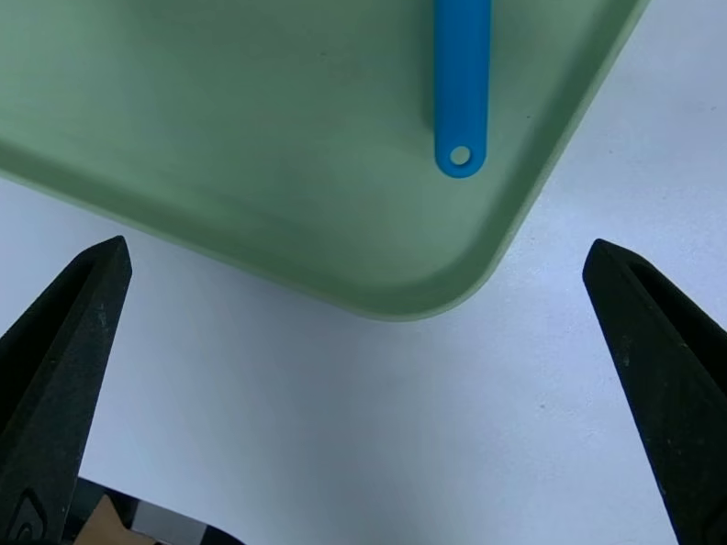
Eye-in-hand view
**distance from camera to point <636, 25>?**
approx. 17.5 cm

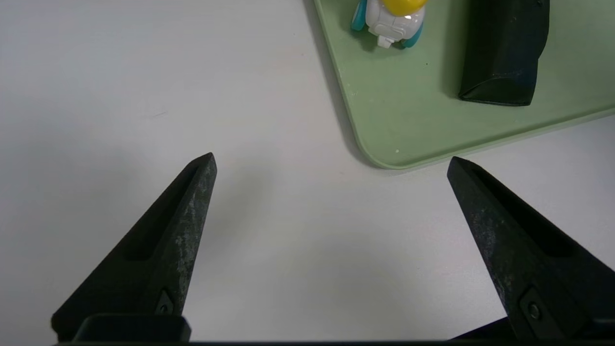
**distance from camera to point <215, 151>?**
approx. 24.4 cm

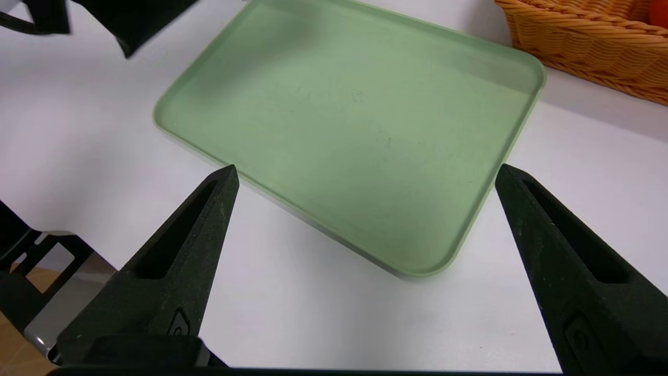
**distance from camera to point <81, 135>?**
approx. 42.8 cm

